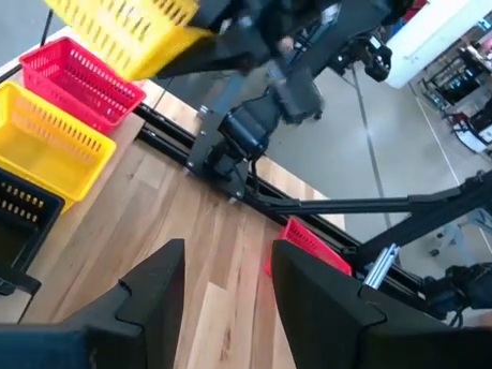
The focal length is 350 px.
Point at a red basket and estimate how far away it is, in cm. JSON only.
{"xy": [70, 78], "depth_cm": 54.4}
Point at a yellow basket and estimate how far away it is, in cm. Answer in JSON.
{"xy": [11, 129], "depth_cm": 44.5}
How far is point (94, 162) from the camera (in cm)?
46.5
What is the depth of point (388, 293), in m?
0.771
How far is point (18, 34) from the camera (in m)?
1.813
